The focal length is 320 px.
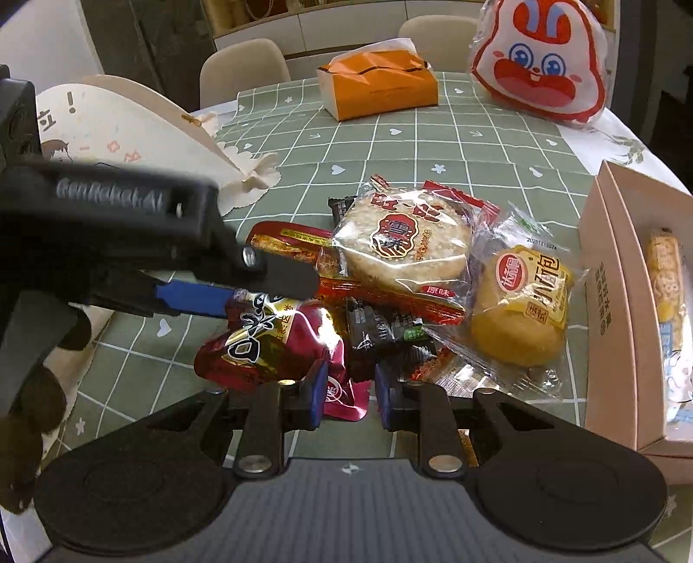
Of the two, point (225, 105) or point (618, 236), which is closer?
point (618, 236)

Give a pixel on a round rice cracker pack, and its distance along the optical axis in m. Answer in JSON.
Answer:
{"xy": [407, 243], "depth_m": 0.173}

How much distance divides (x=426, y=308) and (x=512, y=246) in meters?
0.070

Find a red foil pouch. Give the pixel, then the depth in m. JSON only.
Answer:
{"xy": [269, 342], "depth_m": 0.165}

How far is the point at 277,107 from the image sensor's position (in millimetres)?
490

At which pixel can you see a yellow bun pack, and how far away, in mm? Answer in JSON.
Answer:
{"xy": [520, 303], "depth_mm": 142}

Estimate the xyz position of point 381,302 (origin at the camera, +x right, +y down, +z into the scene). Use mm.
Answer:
(17, 6, 174)

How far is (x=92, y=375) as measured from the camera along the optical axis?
0.192 m

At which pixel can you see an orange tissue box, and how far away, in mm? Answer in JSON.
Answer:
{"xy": [381, 82], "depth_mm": 358}

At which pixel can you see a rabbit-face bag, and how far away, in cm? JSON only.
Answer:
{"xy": [537, 61], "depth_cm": 29.5}

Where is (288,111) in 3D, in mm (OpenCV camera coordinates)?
(-102, -296, 462)

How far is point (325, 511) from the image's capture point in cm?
4.4

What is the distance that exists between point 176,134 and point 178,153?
0.022m

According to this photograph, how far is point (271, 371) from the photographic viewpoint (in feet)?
0.531

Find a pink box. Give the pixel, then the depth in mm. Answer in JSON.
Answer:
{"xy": [615, 277], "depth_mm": 131}

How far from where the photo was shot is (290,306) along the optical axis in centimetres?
17.4

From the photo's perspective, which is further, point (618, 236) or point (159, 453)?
point (618, 236)

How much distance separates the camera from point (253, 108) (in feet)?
1.686

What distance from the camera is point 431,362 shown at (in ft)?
0.504

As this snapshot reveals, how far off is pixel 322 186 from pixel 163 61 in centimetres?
163.4

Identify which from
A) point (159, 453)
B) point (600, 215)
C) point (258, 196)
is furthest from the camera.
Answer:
point (258, 196)

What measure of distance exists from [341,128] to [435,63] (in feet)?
2.610

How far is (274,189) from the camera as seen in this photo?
0.303 m
